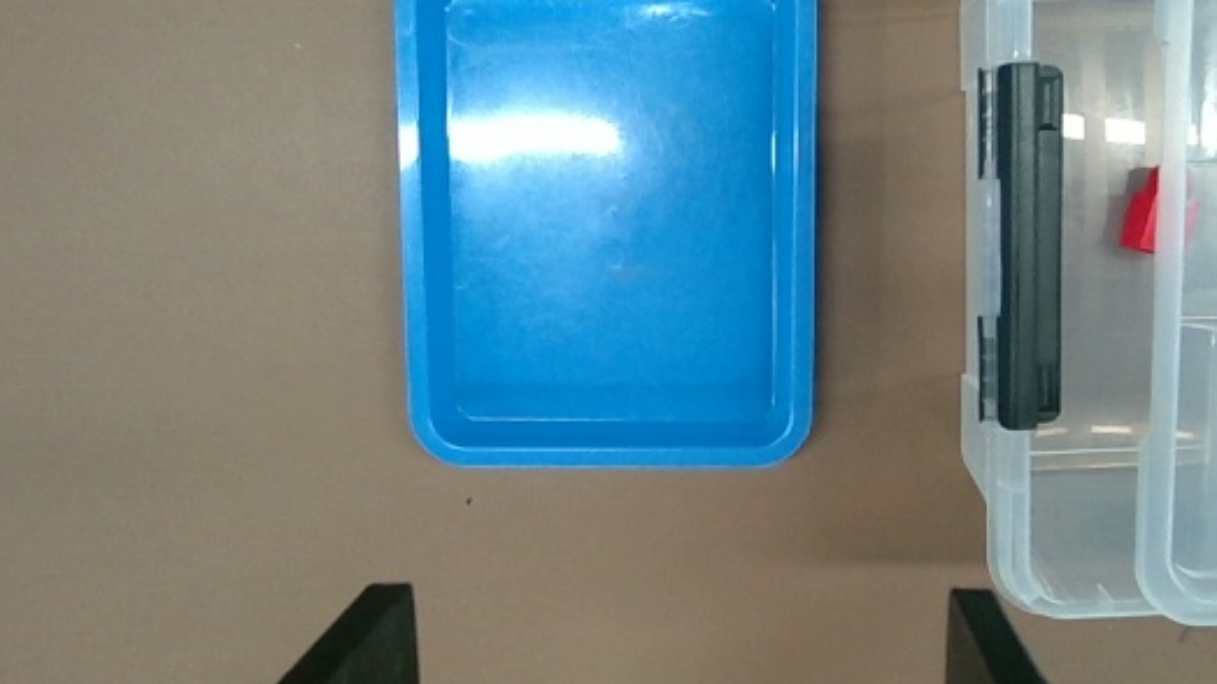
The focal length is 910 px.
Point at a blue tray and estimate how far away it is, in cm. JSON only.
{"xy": [608, 98], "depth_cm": 59.4}
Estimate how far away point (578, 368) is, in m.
0.62
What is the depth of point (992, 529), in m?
0.47
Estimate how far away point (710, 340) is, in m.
0.62
